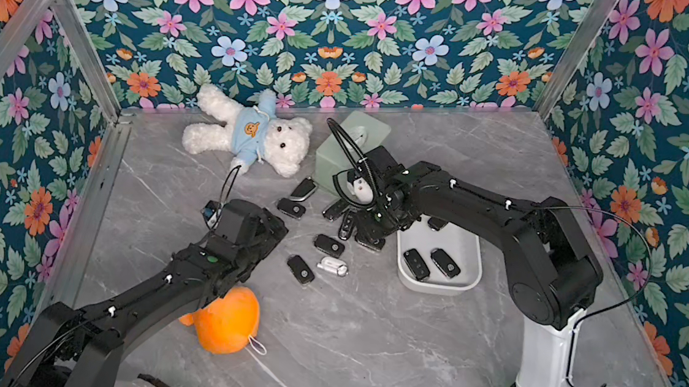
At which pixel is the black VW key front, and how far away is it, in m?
(303, 274), 0.919 m
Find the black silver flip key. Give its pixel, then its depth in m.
(307, 188), 1.047 m
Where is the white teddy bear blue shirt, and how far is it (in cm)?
(257, 135), 106.7 cm
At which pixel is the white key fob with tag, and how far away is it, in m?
(339, 267), 0.931 m
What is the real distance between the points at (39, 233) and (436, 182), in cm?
82.3
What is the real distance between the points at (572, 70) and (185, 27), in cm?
95.9
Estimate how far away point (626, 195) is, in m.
0.955
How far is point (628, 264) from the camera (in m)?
0.952
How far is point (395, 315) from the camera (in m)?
0.878
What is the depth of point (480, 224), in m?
0.580
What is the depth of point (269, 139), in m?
1.050
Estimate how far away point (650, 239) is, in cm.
89.5
